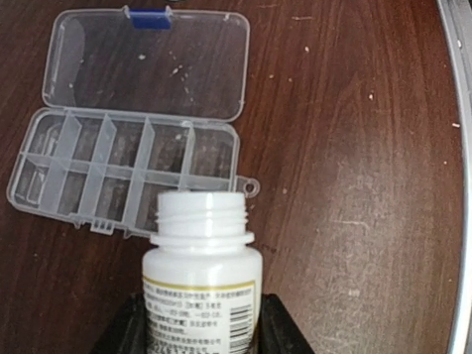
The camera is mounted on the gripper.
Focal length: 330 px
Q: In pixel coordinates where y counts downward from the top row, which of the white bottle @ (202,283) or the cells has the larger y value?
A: the white bottle
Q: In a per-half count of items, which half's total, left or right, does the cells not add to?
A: right
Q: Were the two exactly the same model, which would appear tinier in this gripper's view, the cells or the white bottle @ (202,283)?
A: the cells
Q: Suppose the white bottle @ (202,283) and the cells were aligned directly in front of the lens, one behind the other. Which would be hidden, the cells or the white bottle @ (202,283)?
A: the cells
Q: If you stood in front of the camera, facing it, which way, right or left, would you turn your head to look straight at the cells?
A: right
